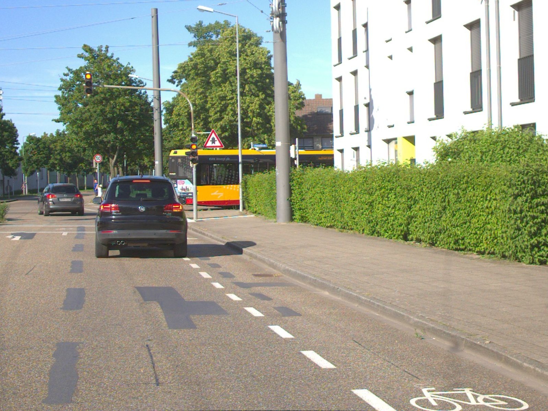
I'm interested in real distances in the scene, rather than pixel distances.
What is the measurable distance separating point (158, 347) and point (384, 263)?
28.0 feet

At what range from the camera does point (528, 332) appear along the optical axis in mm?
10779

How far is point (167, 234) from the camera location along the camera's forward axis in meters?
22.7

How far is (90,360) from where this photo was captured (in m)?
9.93

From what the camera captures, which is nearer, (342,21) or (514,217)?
(514,217)

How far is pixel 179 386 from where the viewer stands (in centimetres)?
877

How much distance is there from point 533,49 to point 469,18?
13.8 feet

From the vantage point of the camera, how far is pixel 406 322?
12.7 m

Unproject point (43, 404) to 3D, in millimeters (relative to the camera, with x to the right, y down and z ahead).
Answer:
(-1563, 1337, 7945)

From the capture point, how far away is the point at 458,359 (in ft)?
32.4

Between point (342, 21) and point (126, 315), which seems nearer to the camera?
point (126, 315)

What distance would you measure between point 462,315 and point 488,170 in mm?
7771

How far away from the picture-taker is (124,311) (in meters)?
13.6

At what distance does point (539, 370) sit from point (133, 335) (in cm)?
425

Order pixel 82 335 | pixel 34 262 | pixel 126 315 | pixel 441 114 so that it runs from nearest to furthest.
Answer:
pixel 82 335
pixel 126 315
pixel 34 262
pixel 441 114

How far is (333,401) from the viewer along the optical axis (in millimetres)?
8044

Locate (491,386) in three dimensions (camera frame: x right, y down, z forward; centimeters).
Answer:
(160, 132, 864)

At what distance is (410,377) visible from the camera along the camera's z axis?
9163 millimetres

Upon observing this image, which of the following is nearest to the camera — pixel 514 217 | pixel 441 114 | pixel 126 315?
pixel 126 315

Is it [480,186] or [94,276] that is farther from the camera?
[480,186]

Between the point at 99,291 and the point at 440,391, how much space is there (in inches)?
327

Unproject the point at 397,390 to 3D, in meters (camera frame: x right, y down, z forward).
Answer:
(0.89, 1.32, 8.43)

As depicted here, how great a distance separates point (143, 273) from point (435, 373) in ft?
35.1
